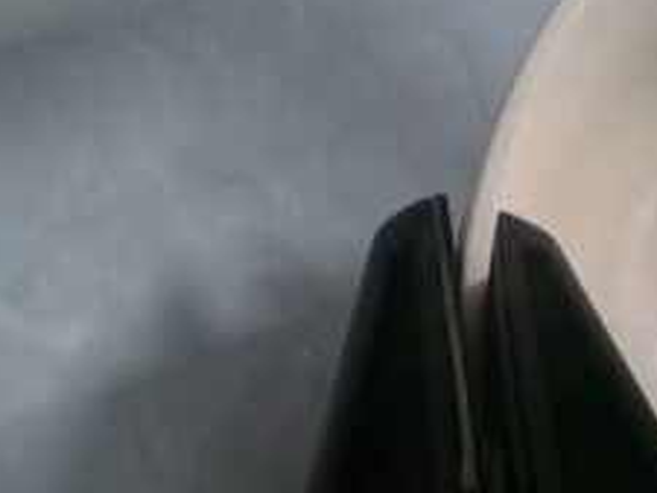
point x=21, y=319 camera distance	66.0 cm
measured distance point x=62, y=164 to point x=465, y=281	59.9 cm
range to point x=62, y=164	66.2 cm
